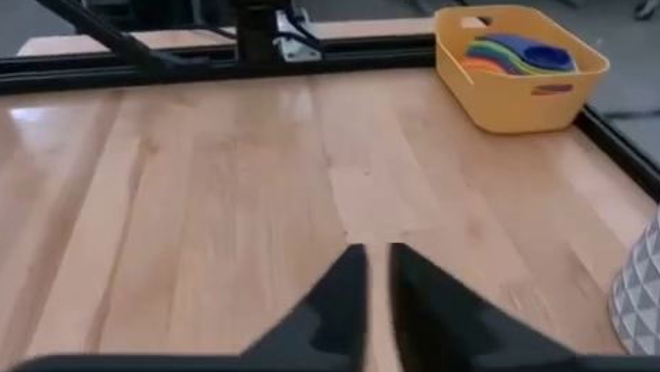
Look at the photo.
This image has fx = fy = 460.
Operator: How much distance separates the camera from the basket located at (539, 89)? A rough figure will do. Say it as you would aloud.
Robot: Forty-six centimetres
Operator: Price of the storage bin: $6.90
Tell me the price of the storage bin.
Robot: $6.90
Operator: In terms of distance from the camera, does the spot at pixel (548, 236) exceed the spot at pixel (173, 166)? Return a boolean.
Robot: False
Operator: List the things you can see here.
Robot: A wooden tabletop, a yellow basket holding colourful items, a grey object with a raised geometric pattern, black rails, some cables and dark gripper fingers.
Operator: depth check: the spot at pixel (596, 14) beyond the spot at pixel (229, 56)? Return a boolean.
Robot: True
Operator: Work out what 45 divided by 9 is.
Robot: 45 divided by 9 is 5.
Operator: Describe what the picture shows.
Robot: A robot's dark gripper reaches over a light wooden tabletop that has a yellow basket of colourful items in the far right corner and a grey textured object at the right edge.
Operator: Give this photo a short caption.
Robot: Yellow basket on a wooden table
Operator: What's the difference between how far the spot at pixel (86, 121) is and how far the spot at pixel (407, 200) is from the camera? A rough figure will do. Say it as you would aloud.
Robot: Ten centimetres
